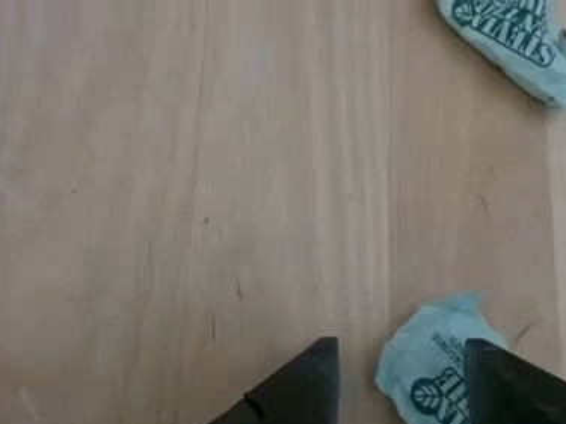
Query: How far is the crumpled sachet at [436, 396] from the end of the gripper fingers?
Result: 14 millimetres
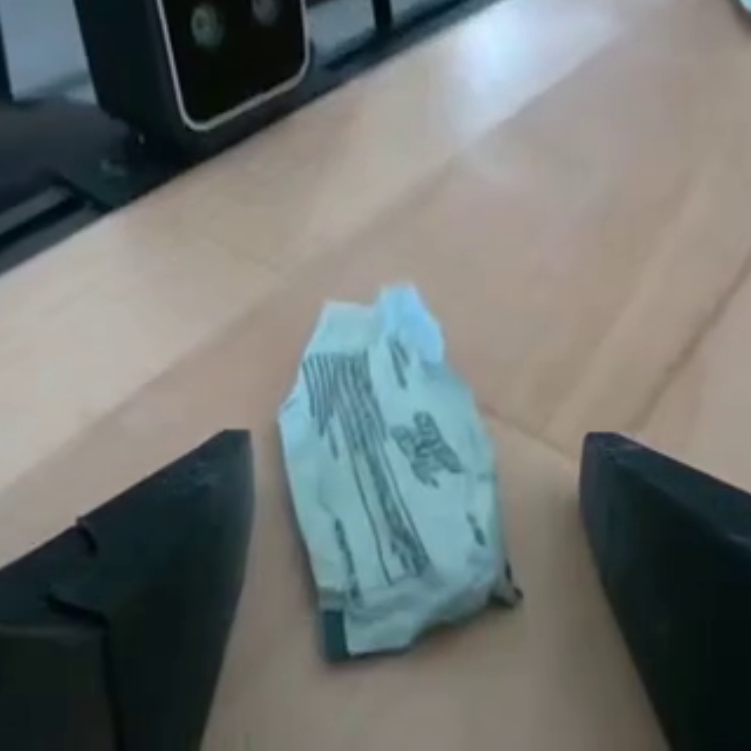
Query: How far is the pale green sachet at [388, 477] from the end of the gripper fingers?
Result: 5 millimetres
